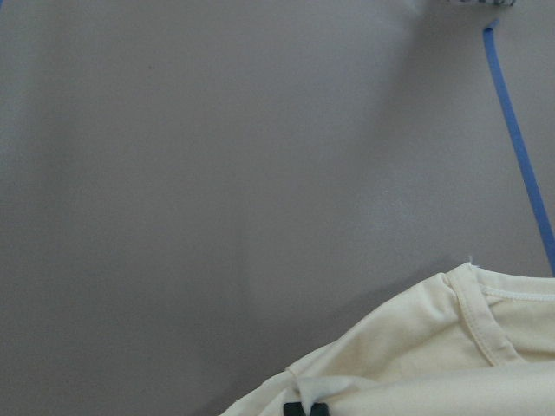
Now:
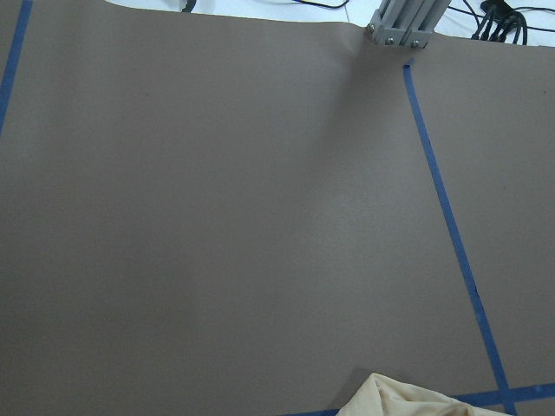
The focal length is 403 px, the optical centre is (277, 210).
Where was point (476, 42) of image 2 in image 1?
out of view
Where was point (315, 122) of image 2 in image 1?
[366, 102]
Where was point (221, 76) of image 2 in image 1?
[246, 43]
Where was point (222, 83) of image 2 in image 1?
[247, 51]
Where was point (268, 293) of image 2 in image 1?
[296, 335]
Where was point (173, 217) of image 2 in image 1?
[176, 228]
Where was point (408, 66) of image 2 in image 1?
[490, 29]
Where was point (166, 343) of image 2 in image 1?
[156, 401]
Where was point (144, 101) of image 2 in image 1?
[147, 75]
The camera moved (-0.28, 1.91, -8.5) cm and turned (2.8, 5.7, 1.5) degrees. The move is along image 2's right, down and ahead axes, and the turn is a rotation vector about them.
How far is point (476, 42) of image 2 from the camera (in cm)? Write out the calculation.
In image 1: out of view, so can't triangulate
Estimated depth ~ 50.6 cm
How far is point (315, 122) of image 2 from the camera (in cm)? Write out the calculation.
In image 1: (366, 102)
Lens distortion: small
Without the rotation = (366, 102) rotated by (-2.8, -5.7, -1.5) degrees = (321, 123)
Disparity in x = 321 - 315 = 6 px, too small to triangulate
Estimated depth ~ 40.1 cm
